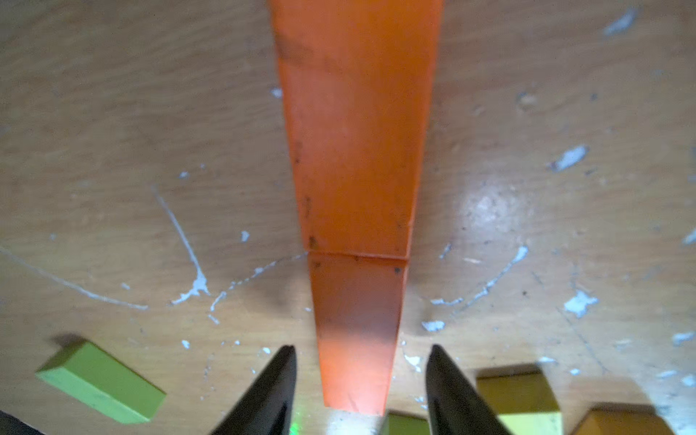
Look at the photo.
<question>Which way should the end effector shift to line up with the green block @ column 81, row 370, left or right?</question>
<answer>Hmm, left.</answer>
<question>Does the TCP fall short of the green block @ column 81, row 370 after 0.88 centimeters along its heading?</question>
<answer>Yes.</answer>
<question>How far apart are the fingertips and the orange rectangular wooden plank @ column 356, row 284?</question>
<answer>Close to 3.6 centimeters.</answer>
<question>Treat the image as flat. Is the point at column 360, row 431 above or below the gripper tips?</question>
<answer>The point at column 360, row 431 appears below the gripper tips in the image.</answer>
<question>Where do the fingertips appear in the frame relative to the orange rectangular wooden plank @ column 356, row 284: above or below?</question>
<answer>In the frame, the fingertips are below the orange rectangular wooden plank @ column 356, row 284.</answer>
